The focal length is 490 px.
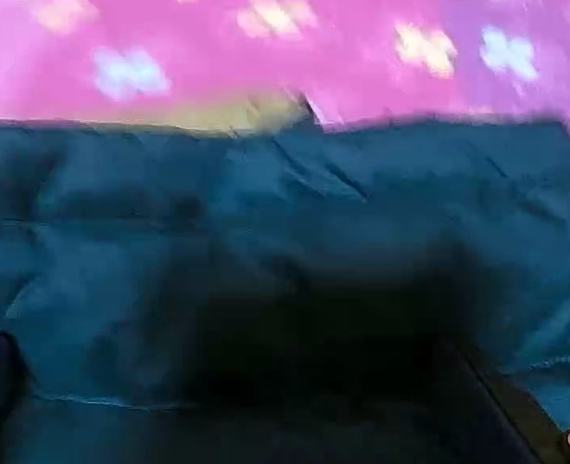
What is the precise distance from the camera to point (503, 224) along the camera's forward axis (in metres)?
0.128

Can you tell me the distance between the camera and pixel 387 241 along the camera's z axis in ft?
0.409

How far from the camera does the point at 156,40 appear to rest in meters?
0.259

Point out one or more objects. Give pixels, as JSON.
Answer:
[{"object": "jacket", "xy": [289, 203]}]

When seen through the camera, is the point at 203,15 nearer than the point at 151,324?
No

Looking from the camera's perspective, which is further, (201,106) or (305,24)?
(305,24)

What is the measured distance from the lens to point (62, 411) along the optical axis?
0.112 meters

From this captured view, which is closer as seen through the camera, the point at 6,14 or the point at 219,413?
the point at 219,413

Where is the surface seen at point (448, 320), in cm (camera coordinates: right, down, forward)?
(4.2, 2.3, 12.2)

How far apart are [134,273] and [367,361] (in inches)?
2.44

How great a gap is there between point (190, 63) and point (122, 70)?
38 millimetres

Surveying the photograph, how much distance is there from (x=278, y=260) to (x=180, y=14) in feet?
0.695

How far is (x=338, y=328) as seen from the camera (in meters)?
0.119

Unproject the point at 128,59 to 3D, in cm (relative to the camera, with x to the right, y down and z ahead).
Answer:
(-8.5, -9.5, 25.1)

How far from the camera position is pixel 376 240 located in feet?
0.408

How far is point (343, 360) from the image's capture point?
0.393 feet

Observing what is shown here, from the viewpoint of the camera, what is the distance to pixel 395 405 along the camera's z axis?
0.123 metres

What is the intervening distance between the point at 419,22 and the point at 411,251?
0.644 ft
